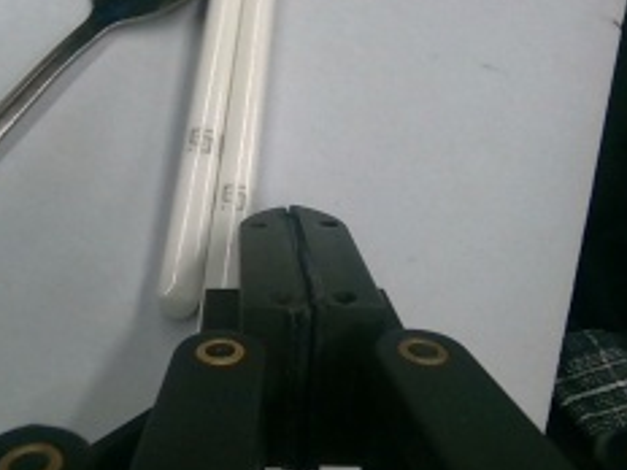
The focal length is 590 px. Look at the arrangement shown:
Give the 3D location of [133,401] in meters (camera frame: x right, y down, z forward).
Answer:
(-0.031, 0.029, 0.100)

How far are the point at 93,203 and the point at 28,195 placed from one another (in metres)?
0.012

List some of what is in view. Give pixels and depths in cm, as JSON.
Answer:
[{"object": "white chopsticks", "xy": [236, 125], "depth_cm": 12.2}]

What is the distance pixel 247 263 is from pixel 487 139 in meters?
0.081

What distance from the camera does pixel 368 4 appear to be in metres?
0.145

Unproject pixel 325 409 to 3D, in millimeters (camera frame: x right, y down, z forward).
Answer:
(1, 23, 78)

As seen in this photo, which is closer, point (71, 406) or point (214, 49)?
point (71, 406)

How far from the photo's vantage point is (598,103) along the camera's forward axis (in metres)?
0.156

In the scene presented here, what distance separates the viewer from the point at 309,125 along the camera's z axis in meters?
0.129

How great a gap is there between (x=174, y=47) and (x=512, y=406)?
99 mm

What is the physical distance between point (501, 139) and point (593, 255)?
15.9 cm

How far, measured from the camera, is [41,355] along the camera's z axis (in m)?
0.098

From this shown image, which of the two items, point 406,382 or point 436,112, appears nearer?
point 406,382

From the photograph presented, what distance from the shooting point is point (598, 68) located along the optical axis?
16.1 centimetres

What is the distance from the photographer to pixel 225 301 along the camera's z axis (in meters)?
0.083

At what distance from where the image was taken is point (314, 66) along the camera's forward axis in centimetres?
13.5

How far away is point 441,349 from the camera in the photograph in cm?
7.2

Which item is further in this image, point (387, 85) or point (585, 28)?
point (585, 28)
